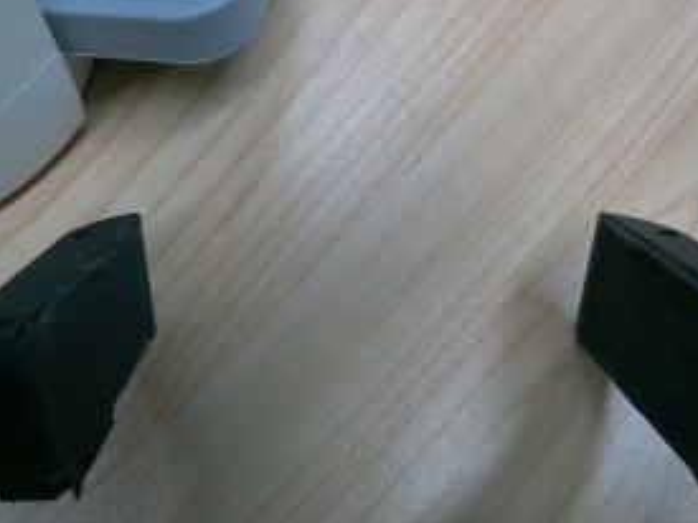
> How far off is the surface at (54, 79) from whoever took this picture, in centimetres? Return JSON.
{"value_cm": 9.7}
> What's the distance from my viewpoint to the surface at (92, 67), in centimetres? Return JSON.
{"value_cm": 12.4}
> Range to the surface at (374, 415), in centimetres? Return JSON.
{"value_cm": 9.6}
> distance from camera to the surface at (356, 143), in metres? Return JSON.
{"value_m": 0.119}
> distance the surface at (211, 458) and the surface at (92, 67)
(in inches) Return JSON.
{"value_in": 3.6}
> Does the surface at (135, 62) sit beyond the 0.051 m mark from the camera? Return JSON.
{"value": true}
